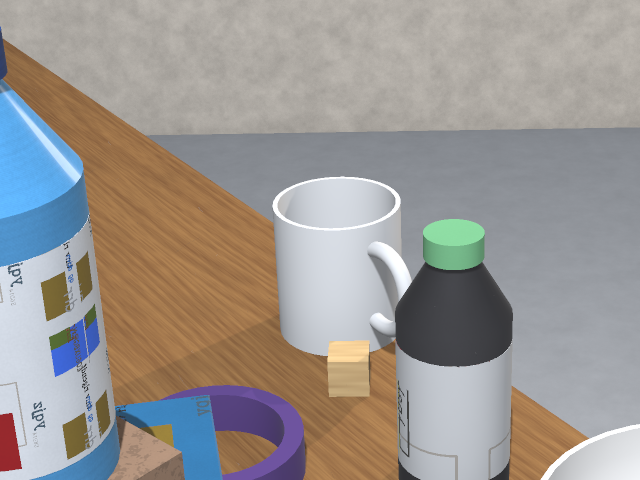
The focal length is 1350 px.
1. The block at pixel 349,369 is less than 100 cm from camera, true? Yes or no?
yes
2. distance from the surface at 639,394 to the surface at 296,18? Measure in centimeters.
roughly 153.5 cm
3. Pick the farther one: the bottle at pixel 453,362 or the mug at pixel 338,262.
the mug
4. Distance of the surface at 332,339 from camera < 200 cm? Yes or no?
yes
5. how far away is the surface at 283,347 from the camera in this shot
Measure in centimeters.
roughly 85.1 cm
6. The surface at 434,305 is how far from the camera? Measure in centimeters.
roughly 65.6 cm
